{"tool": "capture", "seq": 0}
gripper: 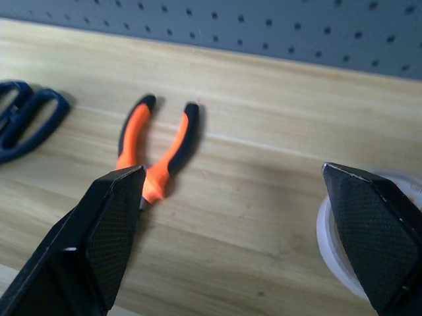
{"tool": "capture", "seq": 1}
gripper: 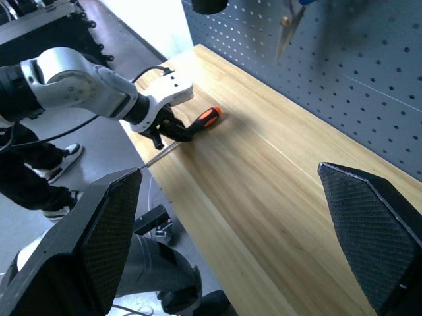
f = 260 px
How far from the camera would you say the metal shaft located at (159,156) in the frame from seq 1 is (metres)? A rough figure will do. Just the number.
0.49
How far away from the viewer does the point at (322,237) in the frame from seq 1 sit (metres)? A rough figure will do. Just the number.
0.33
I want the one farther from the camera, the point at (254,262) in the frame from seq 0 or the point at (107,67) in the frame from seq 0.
point at (107,67) in the frame from seq 0
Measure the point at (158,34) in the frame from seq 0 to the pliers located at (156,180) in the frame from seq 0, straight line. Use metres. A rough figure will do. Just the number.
0.17
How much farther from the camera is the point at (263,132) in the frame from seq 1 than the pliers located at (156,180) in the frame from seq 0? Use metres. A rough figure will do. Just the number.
0.28
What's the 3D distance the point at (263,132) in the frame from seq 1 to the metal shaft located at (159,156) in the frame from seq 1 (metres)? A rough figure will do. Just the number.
0.20
